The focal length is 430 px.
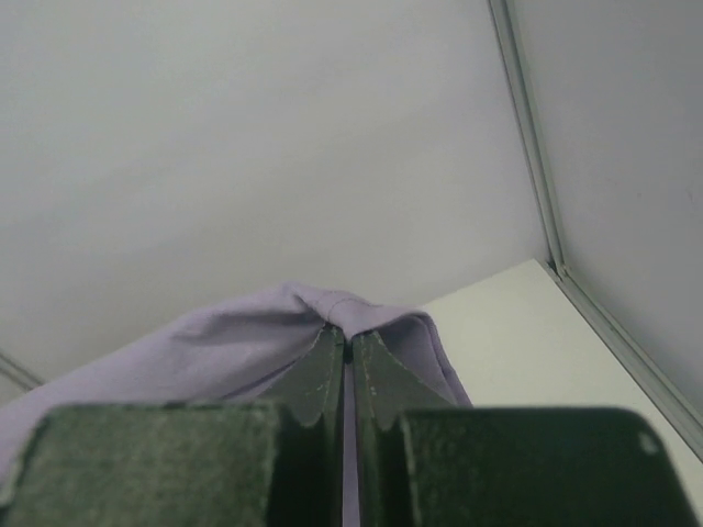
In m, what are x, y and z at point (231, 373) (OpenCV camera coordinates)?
(-0.049, 0.042, 0.175)

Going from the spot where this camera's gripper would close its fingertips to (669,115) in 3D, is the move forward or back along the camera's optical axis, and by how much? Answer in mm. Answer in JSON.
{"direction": "forward", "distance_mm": 278}

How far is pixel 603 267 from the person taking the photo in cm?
74.7

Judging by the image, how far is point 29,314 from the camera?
0.899 metres

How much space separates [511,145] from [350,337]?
789 millimetres

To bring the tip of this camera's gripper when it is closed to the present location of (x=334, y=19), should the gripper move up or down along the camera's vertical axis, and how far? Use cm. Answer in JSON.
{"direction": "up", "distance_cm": 39.9}

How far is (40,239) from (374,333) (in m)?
0.909

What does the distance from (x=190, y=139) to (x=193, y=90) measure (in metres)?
0.083

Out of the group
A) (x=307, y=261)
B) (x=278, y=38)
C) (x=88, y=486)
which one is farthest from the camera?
(x=307, y=261)

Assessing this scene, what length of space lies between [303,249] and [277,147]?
0.724 ft

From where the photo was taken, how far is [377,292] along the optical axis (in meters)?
0.971

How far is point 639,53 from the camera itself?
0.430 m

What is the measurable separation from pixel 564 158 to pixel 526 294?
34.1 centimetres

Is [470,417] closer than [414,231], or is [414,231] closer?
[470,417]

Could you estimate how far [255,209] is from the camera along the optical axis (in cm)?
82.0

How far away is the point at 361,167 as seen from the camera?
79.6 cm

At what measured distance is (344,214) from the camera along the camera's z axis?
0.849 metres

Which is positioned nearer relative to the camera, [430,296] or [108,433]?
[108,433]

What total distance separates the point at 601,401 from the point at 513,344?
0.193 m

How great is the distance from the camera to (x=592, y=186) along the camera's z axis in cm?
65.3

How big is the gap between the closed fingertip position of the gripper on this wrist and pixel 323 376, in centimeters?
6.0

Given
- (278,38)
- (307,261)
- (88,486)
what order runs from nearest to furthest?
(88,486), (278,38), (307,261)

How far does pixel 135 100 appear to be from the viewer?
2.237 ft

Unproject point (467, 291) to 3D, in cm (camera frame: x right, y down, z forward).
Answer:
(26.7, 5.0, 99.5)

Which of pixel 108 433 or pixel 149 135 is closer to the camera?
pixel 108 433

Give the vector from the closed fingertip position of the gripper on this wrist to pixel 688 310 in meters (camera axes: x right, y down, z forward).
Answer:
(0.429, 0.034, 0.391)

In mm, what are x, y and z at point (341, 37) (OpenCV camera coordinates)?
(-18, -362, 664)
